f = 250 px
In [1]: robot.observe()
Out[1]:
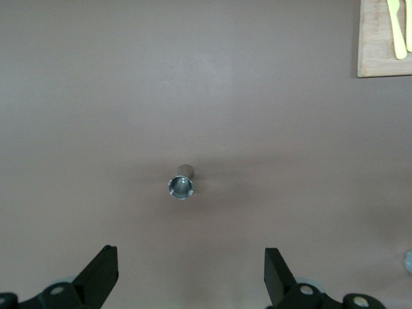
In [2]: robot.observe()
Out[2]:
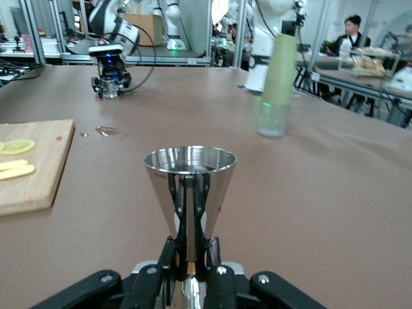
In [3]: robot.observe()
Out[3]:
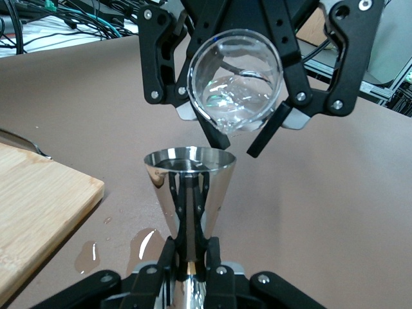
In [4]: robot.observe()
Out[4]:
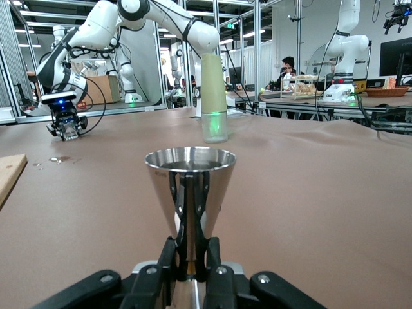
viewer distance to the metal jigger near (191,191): 11.0 centimetres
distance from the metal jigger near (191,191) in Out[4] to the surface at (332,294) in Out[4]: 15.7 centimetres
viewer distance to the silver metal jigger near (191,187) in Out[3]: 11.4 centimetres
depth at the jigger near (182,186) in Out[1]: 50.3 centimetres
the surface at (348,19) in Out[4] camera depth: 153.6 centimetres
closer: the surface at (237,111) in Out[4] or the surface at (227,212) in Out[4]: The surface at (227,212) in Out[4]
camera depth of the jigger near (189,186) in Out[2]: 10.8 centimetres
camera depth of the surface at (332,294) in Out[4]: 18.8 centimetres
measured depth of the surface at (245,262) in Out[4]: 22.8 centimetres
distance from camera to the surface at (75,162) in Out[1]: 58.9 centimetres
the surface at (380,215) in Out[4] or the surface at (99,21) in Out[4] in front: The surface at (380,215) in Out[4]
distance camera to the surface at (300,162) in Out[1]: 59.5 centimetres
